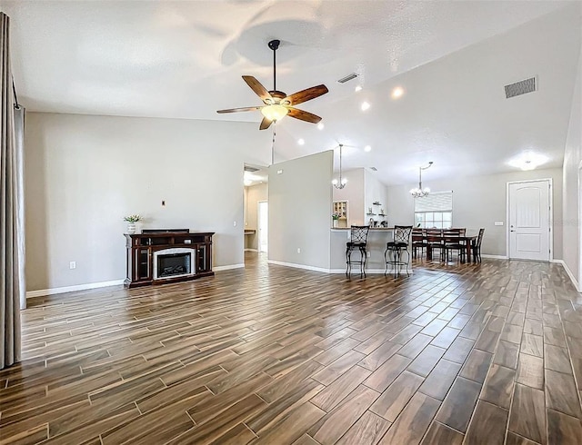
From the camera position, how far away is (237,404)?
1804mm

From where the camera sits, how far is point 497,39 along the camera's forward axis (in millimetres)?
4258

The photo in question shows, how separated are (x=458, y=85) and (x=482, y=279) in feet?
13.1

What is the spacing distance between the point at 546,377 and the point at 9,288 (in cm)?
443

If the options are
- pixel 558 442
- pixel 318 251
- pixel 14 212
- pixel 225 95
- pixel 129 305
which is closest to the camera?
pixel 558 442

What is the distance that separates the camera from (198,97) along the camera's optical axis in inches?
187

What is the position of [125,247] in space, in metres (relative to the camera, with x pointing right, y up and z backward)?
(-3.28, -0.49, -5.44)

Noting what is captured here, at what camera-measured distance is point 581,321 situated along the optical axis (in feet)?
10.7

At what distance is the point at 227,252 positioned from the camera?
6.95 meters

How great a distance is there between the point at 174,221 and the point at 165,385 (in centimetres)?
457

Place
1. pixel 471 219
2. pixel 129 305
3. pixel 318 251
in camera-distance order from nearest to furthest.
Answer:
pixel 129 305, pixel 318 251, pixel 471 219

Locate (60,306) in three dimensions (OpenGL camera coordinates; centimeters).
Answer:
(-332, -121, -396)

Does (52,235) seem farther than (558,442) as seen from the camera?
Yes

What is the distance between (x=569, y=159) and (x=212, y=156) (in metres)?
8.04

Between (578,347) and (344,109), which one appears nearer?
(578,347)

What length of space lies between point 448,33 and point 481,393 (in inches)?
149

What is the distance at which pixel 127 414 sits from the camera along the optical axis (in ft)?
5.63

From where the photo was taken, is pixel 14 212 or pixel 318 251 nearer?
pixel 14 212

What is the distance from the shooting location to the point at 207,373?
2180 millimetres

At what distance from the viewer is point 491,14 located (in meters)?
3.01

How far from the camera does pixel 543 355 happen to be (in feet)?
8.10

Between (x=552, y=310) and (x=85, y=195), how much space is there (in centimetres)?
762

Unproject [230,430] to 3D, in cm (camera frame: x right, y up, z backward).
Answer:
(-35, -119, -158)
